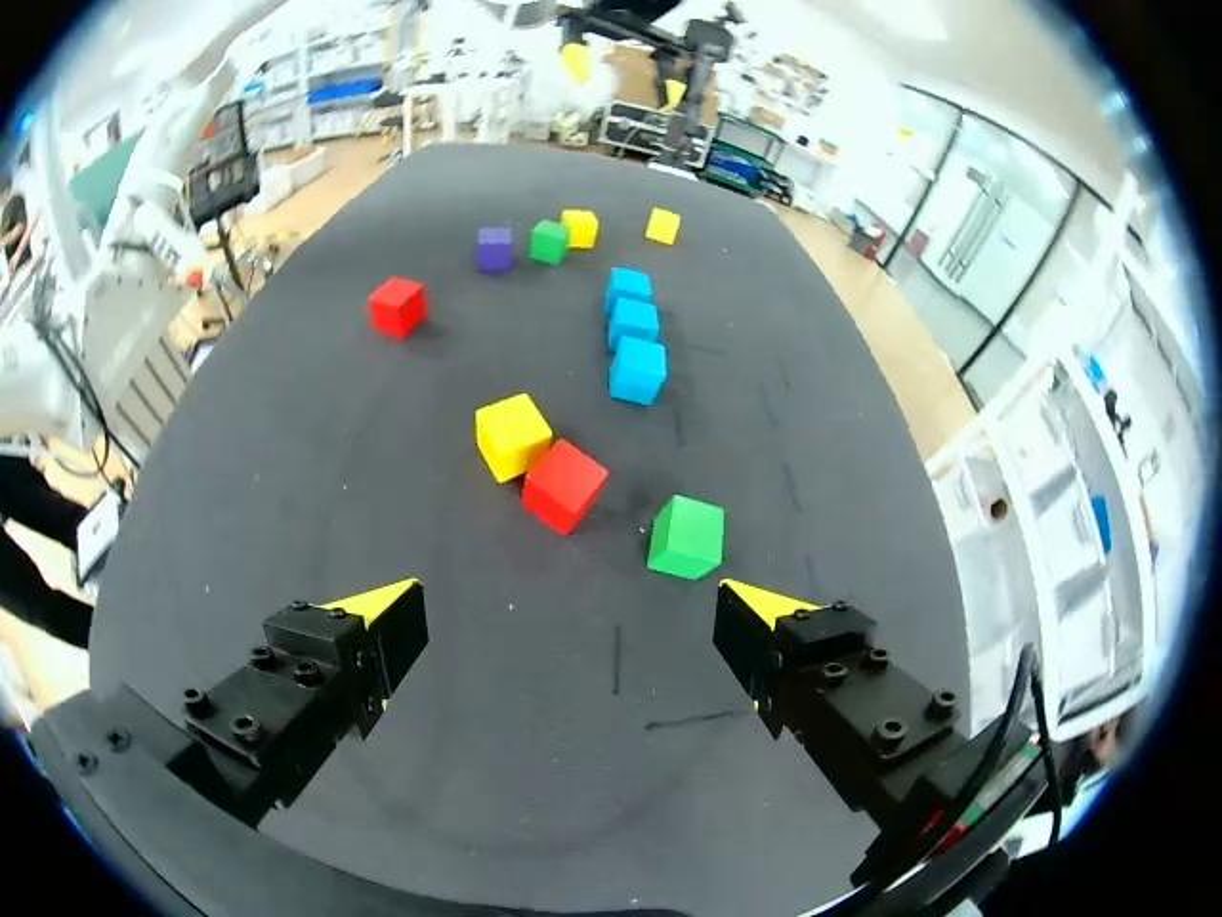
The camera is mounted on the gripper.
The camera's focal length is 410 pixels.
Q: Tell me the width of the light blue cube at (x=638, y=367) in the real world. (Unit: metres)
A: The light blue cube at (x=638, y=367): about 0.034 m.
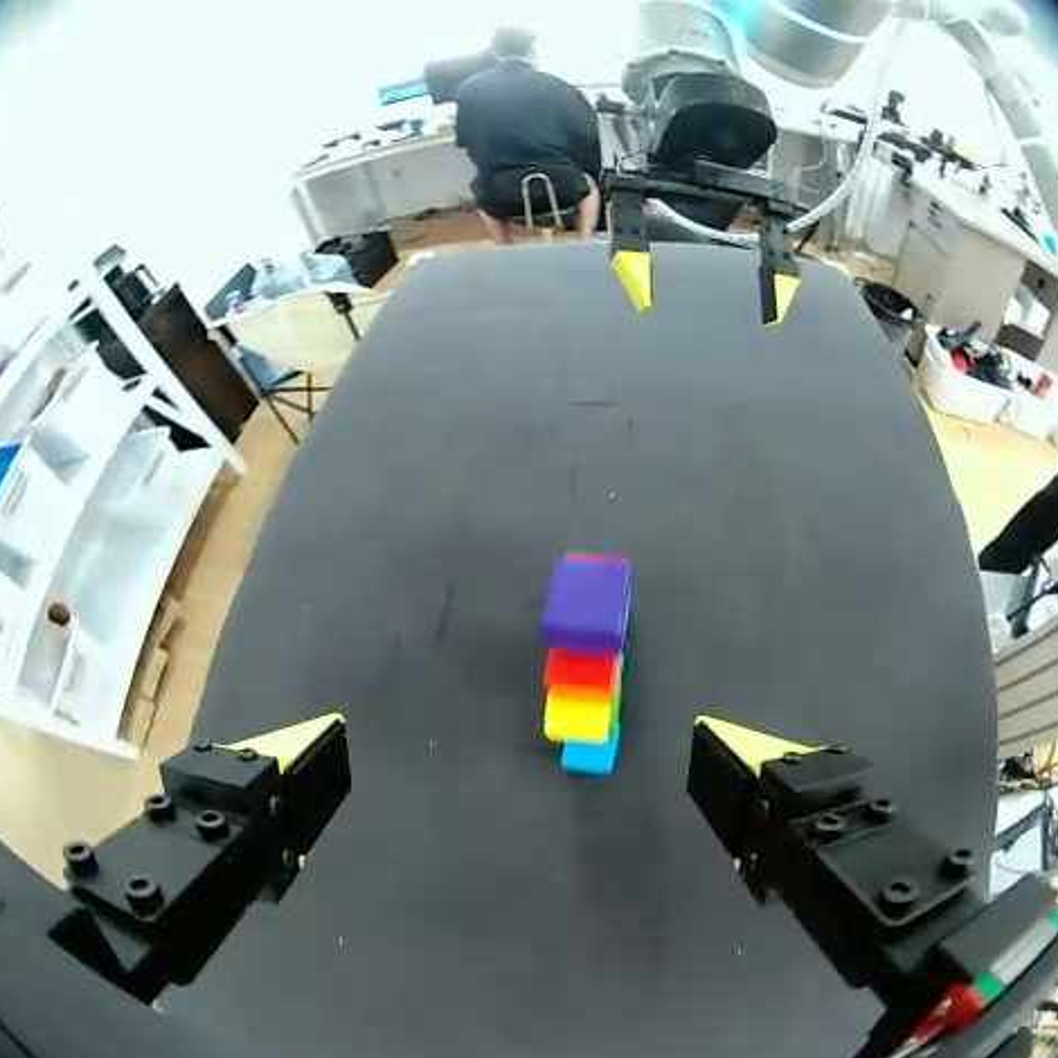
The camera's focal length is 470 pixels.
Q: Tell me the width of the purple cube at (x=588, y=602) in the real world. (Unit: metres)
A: The purple cube at (x=588, y=602): about 0.035 m.
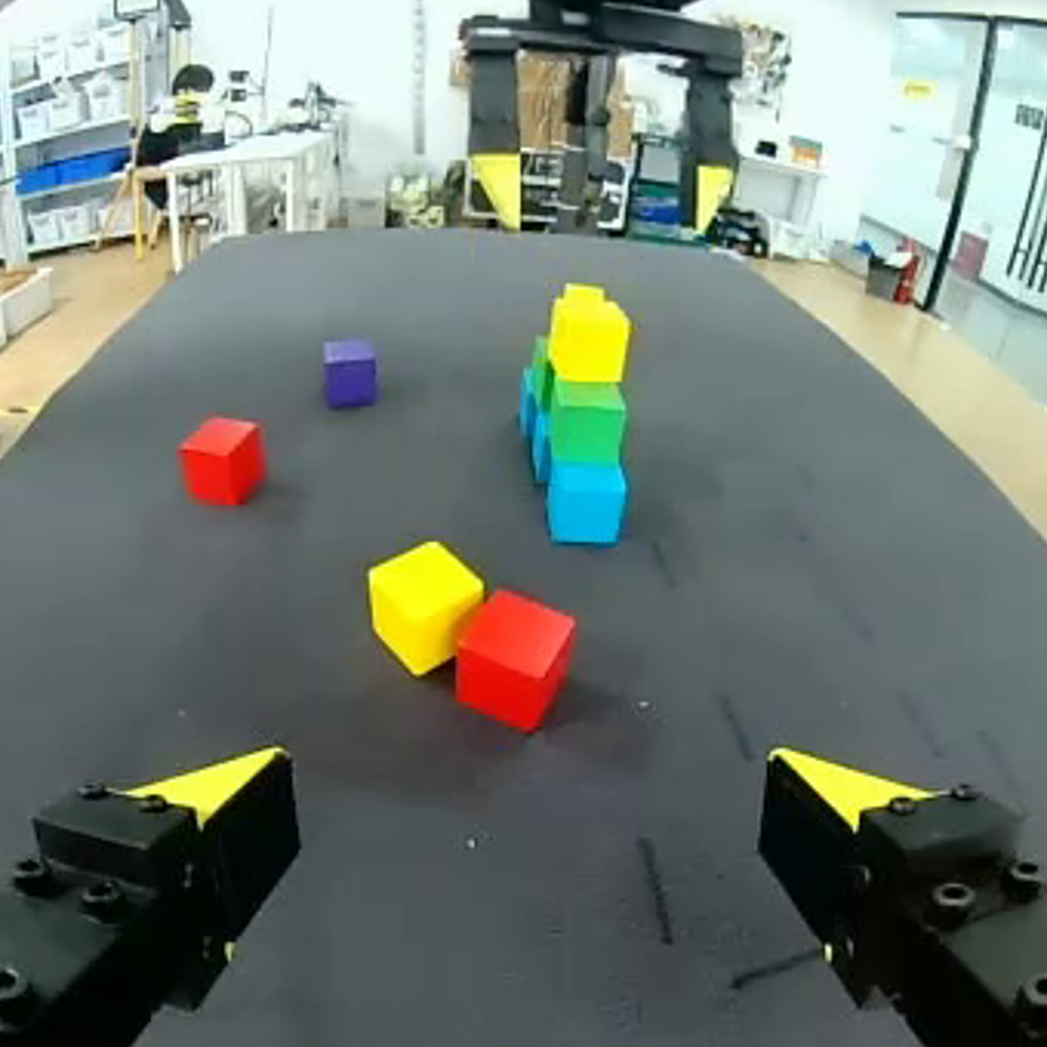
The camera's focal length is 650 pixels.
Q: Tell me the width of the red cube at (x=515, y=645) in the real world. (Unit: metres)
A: The red cube at (x=515, y=645): about 0.033 m.
